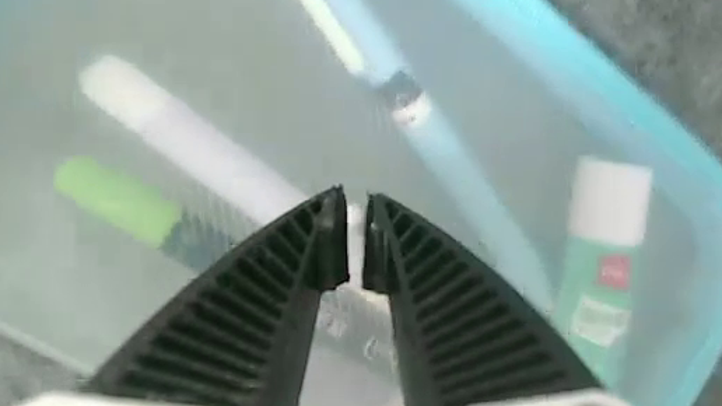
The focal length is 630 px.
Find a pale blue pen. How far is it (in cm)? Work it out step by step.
Position in the image: (368, 53)
Endpoints: (369, 86), (405, 61)
Apparent span = sqrt((405 - 369)**2 + (86 - 61)**2) = 44 px
Real span ~ 1.3 cm
Distance from the camera = focal length * real span / apparent span = 630 * 1.3 / 44 = 18.6 cm
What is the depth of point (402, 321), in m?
0.10
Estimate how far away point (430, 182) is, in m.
0.19
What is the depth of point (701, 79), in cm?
20.5
